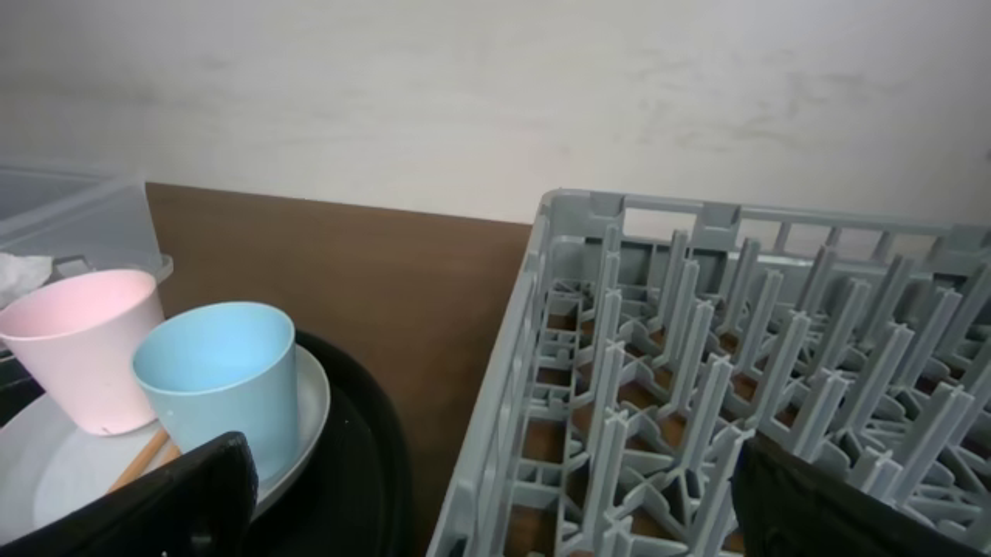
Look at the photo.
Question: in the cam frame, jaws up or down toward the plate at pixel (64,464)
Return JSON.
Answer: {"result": "down"}

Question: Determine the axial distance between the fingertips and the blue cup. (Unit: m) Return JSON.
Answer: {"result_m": 0.170}

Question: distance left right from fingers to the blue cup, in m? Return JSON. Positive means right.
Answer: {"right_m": -0.161}

